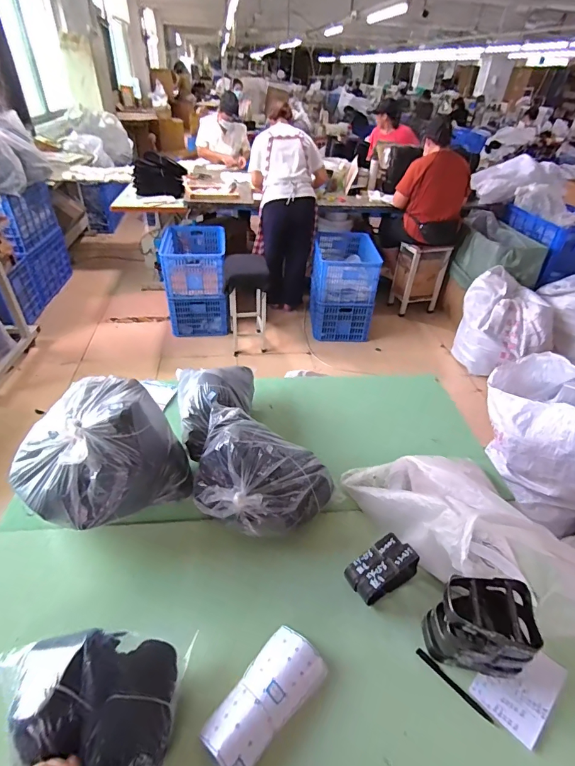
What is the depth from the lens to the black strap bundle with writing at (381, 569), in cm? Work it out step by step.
Edge pixels: (355, 592), (410, 546)
Actual size parallel to the image plane ≈ 13.9 cm
Apparent size = √((410 - 355)² + (592 - 546)²) = 72 px
Focal length ≈ 400 px
Distance = focal length · actual size / apparent size = 400 · 13.9 / 72 = 77.2 cm
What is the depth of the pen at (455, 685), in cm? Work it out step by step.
Edge pixels: (416, 649), (494, 724)
Actual size parallel to the image plane ≈ 18.5 cm
Apparent size = √((494 - 416)² + (724 - 649)²) = 108 px
Distance = focal length · actual size / apparent size = 400 · 18.5 / 108 = 68.5 cm
